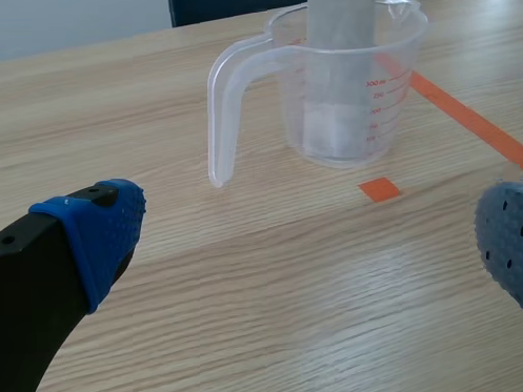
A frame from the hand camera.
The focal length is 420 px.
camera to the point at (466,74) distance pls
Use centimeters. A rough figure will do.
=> 36 centimeters
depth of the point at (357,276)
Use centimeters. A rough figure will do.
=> 21 centimeters
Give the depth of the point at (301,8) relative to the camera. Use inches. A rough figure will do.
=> 11 inches
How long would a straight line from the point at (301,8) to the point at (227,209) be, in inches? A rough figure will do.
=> 6 inches
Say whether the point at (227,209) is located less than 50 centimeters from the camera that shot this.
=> Yep
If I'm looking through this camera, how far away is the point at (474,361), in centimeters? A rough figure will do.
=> 17 centimeters
